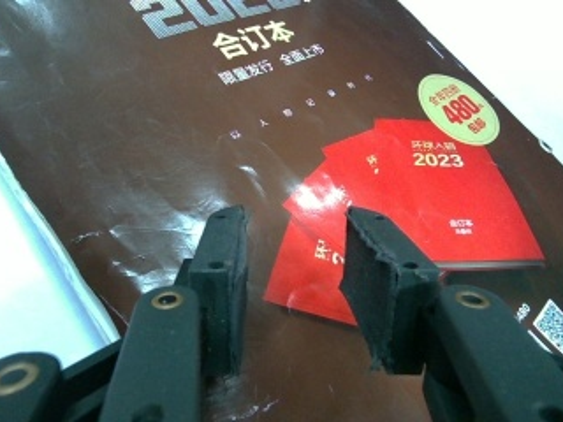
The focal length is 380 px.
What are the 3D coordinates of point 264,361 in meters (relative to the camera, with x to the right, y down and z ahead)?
(-0.005, 0.040, 0.102)

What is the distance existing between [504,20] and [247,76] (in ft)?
0.70

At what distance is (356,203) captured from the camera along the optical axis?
13.5cm

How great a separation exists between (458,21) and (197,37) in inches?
6.91

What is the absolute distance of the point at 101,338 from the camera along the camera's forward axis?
3.71 inches

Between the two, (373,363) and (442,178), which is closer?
(373,363)

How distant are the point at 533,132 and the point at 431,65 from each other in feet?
0.23

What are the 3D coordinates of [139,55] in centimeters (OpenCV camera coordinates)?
(-5.1, -5.6, 13.5)

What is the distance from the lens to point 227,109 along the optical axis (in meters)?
0.14

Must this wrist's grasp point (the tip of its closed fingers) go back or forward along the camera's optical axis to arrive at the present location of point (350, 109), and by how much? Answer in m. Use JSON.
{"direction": "forward", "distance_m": 0.046}

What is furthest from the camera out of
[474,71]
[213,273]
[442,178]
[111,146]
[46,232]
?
[474,71]

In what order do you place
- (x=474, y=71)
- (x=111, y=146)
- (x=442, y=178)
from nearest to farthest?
(x=111, y=146) < (x=442, y=178) < (x=474, y=71)

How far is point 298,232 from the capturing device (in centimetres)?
12.3

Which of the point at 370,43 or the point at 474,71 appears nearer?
the point at 370,43

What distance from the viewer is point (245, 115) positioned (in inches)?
5.48

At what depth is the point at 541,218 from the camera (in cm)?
16.6

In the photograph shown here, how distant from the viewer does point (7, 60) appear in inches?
4.50

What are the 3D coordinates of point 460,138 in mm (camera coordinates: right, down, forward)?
(80, -33, 175)

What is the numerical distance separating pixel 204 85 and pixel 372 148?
0.225ft

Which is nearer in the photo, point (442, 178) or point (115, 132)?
point (115, 132)

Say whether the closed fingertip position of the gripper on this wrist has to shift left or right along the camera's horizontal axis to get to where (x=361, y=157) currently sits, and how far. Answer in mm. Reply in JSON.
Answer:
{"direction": "right", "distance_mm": 26}

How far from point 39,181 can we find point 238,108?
70mm

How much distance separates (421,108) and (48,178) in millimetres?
152

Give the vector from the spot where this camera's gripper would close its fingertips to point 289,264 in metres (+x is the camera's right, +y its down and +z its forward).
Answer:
(-0.002, 0.009, 0.003)

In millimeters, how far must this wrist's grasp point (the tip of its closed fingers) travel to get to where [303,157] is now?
37

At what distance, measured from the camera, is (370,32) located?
193 millimetres

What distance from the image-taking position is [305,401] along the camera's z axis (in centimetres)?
10.0
